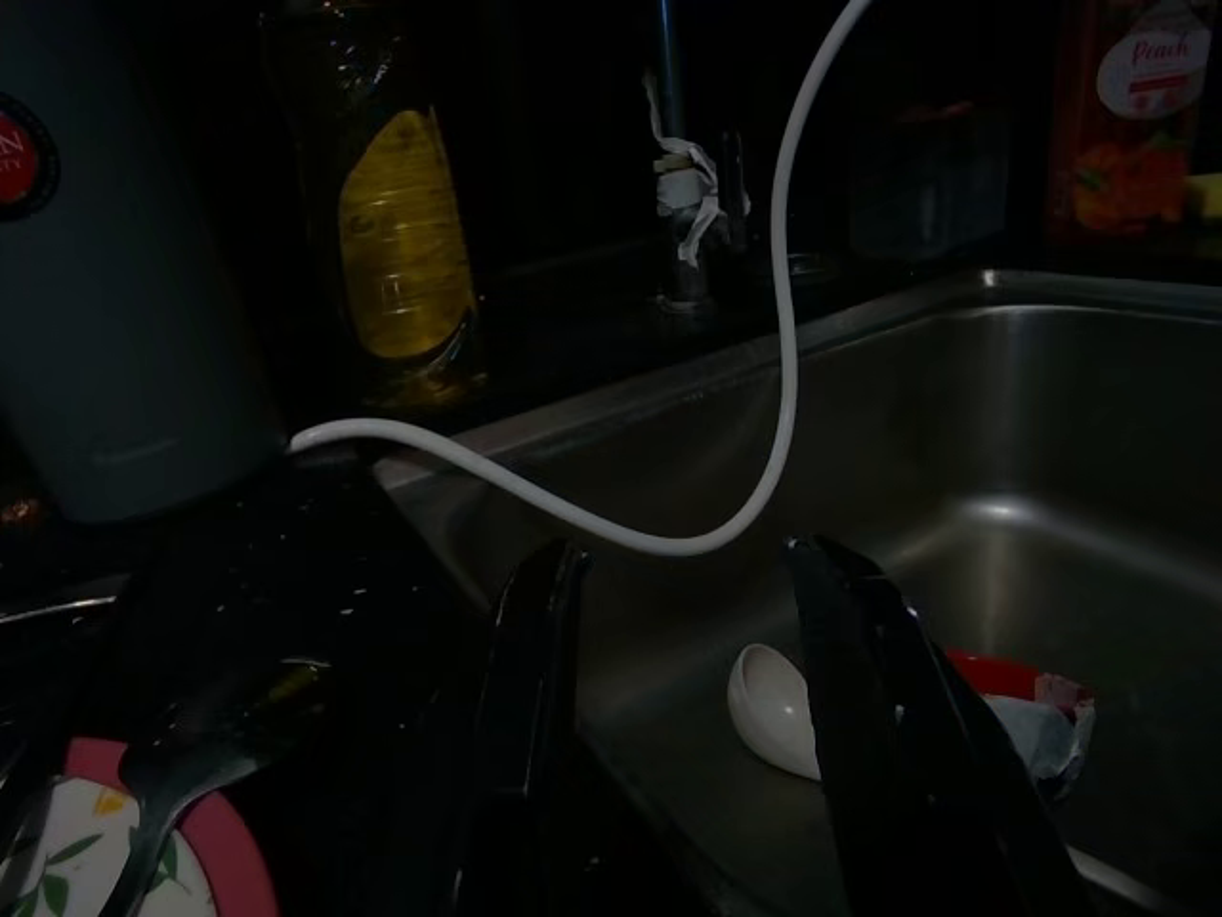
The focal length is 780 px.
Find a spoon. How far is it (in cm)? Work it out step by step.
Pixel: (766, 696)
Edges: (759, 645), (778, 766)
Size in pixels = sqrt((778 - 759)^2 + (766 - 645)^2) = 122 px
True size: about 6.9 cm
Depth = focal length * true size / size in pixels = 780 * 6.9 / 122 = 44.1 cm
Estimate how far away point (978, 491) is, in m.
0.603
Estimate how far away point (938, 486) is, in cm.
60.3
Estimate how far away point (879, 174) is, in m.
0.598
